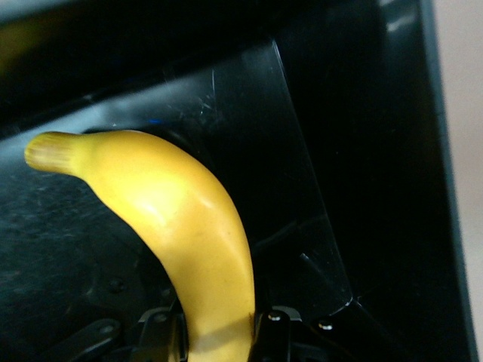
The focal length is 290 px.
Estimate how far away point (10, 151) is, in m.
0.149
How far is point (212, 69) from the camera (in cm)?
16.2
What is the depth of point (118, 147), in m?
0.117
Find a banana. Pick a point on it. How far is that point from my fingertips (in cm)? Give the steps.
Where the fingertips would meet: pixel (225, 294), depth: about 16.4 cm
Banana: pixel (177, 233), depth: about 11.4 cm
Forward = object depth - fingertip depth = 11.4 - 16.4 = -5.0 cm
Right of the fingertips: about -1.5 cm
Down from the fingertips: about -4.3 cm
Total distance = sqrt(forward^2 + right^2 + down^2) = sqrt((-5.0)^2 + (-1.5)^2 + (-4.3)^2) = 6.8 cm
